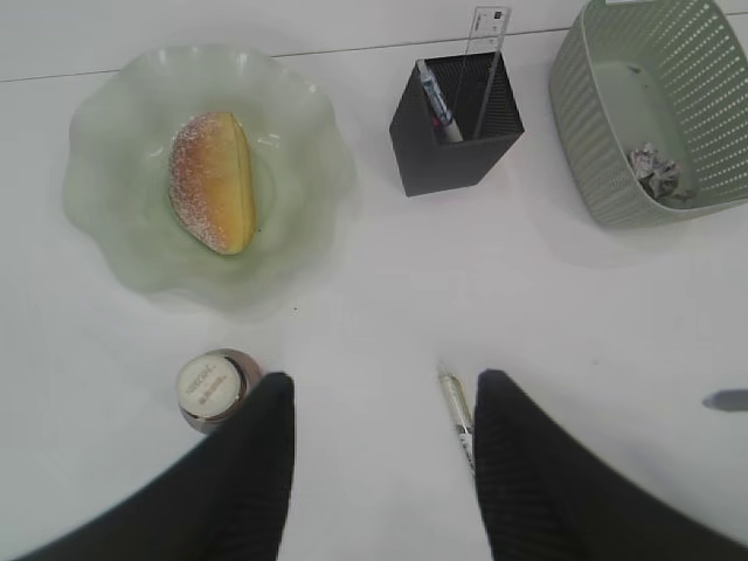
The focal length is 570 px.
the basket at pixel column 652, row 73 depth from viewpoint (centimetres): 60.3
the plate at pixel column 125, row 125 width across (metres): 0.210
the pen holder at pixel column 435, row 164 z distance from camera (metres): 0.459
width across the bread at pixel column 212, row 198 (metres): 0.059
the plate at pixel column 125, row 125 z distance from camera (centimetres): 46.8
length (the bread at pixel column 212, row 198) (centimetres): 11.0
